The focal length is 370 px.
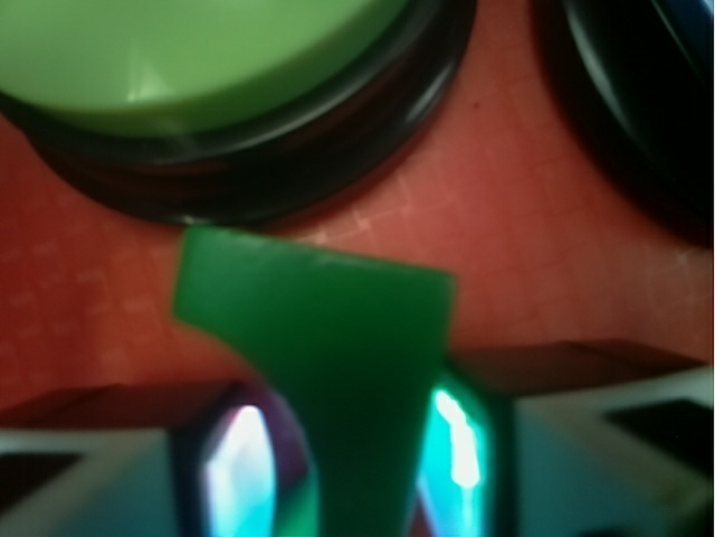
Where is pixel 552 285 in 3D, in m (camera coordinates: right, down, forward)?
(0.039, 0.002, 0.067)

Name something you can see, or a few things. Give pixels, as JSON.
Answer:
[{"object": "pale green domed button", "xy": [190, 57]}, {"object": "block", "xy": [324, 324]}]

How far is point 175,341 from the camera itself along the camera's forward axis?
6.9cm

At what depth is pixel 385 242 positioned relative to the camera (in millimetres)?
67

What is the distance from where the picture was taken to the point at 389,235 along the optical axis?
0.067m

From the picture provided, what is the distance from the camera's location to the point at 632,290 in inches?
2.63

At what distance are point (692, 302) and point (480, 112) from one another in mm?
57

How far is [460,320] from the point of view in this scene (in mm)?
67

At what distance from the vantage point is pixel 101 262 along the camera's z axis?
69 mm

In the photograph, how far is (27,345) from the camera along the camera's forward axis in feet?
0.225

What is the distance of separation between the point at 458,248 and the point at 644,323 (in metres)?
0.040

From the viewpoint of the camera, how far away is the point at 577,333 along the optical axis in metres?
0.067

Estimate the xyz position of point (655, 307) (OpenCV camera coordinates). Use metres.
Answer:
(0.061, 0.006, 0.067)

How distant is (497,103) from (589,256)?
0.109ft
